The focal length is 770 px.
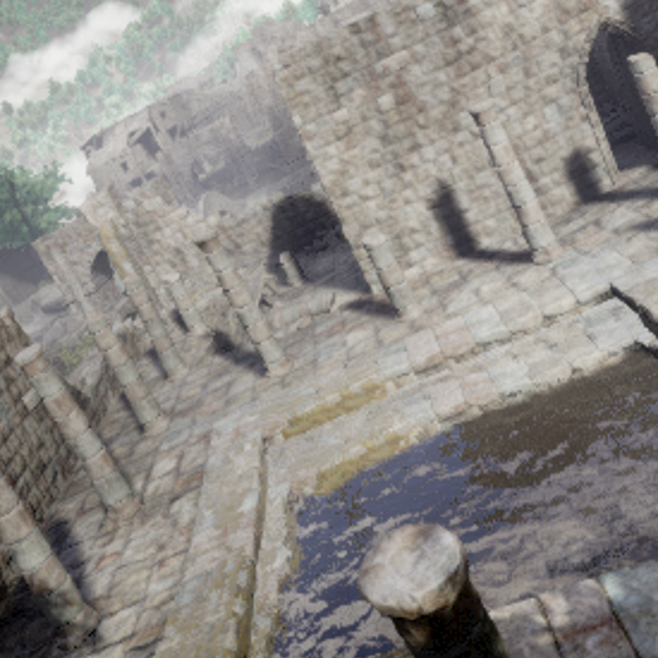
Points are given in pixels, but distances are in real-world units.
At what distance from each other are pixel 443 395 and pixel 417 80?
8.74 metres

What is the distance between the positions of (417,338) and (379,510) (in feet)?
15.1

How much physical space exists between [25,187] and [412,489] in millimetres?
72722

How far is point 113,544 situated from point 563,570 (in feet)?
29.6

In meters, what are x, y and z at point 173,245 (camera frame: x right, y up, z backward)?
(-6.37, 3.49, -30.53)

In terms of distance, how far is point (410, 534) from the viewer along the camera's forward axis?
455 centimetres

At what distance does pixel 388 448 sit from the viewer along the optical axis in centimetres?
1437

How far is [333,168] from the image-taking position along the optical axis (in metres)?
19.7

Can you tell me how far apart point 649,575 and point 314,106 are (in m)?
13.9

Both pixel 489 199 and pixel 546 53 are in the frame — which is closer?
pixel 546 53

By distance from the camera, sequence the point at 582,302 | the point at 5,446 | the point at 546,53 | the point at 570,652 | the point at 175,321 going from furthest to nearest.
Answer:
the point at 175,321
the point at 546,53
the point at 5,446
the point at 582,302
the point at 570,652

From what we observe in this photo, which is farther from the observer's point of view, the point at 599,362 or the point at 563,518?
the point at 599,362

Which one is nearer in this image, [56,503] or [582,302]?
[582,302]

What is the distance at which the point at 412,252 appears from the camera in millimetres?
21033

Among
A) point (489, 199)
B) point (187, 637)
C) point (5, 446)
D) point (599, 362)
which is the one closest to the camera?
point (187, 637)

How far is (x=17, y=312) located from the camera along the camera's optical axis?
7341 centimetres

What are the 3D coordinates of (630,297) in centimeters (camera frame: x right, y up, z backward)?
(530, 63, -1399)

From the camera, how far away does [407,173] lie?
66.1 feet

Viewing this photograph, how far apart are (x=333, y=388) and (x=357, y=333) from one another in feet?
11.2

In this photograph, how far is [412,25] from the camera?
1885 cm

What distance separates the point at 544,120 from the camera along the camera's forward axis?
19.8 metres

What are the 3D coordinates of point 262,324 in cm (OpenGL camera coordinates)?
(-166, 19, -1852)

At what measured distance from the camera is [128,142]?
249 feet
